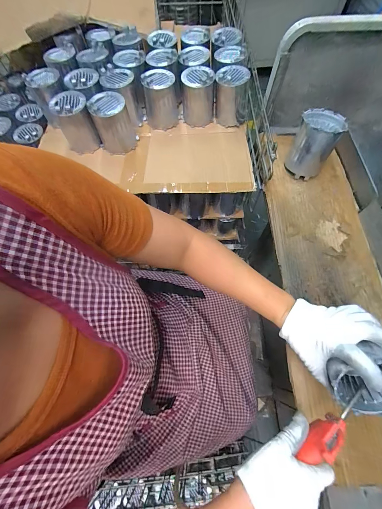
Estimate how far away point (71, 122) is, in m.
0.559
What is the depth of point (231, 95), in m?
0.612
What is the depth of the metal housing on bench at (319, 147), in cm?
55.3
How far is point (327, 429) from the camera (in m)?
0.290
